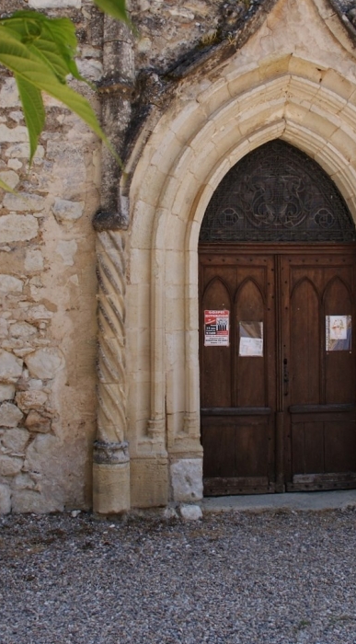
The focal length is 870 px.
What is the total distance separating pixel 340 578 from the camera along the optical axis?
436cm

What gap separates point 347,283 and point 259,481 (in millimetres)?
1446

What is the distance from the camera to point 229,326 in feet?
19.0

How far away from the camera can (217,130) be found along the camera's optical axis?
538 centimetres

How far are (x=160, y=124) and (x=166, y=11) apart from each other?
28.2 inches

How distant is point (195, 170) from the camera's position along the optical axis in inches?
212

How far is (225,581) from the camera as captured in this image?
4.32 metres

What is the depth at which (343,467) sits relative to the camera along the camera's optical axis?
5991 mm

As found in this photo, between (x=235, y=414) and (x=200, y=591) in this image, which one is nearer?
(x=200, y=591)

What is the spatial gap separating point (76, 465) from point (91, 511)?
28cm

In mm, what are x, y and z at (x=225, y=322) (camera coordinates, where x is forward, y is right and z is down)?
(5798, 320, -1)

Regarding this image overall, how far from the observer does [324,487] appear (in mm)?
5932

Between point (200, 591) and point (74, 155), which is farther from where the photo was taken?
point (74, 155)

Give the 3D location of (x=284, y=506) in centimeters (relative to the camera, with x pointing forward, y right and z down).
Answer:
(555, 67, 114)

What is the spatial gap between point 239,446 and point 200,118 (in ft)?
7.13

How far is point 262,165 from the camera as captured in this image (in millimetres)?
5840

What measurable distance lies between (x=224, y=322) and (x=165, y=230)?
0.85m

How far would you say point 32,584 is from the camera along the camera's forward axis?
428 cm

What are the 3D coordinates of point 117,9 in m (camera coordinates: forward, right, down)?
(0.44, -0.03, -0.16)

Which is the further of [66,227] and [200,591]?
[66,227]

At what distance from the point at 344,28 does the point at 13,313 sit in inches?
106
